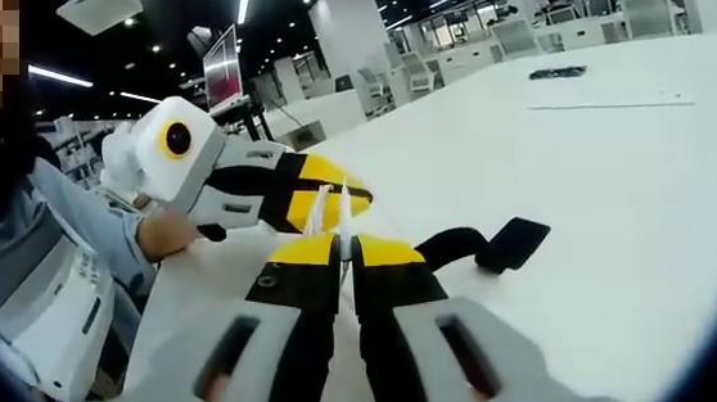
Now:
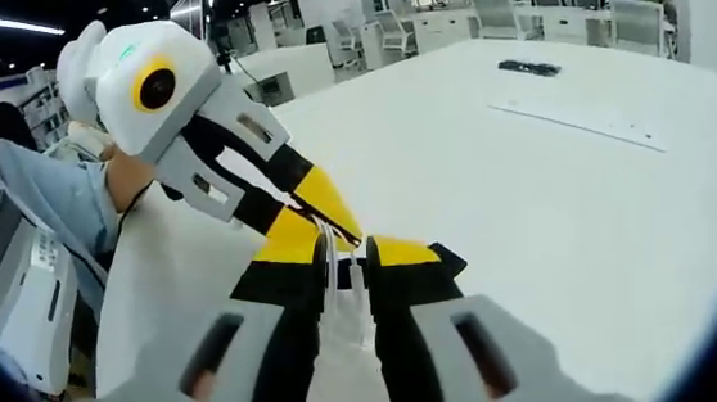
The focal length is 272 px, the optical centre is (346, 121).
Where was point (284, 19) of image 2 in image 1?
[310, 73]
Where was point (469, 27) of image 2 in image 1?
[492, 55]
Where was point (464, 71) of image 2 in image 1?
[495, 100]
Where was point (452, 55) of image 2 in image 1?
[481, 87]
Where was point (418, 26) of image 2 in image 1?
[442, 63]
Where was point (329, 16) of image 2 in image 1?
[354, 64]
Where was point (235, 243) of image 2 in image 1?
hidden
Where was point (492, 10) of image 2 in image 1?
[512, 36]
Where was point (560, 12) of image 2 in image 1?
[576, 24]
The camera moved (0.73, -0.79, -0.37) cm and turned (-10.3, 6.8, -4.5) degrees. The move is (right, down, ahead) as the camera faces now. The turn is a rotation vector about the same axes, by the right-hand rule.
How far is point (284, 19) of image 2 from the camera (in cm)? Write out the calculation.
In image 1: (310, 73)
Lens distortion: small
Without the rotation = (310, 73) rotated by (10.3, -6.8, 4.5) degrees = (280, 14)
Shift in y = 14 - 19 = -5 px, too small to triangulate
Depth ~ 565.9 cm
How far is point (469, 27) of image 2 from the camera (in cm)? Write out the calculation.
In image 1: (492, 55)
Lens distortion: too large to triangulate
Depth ~ 250.1 cm
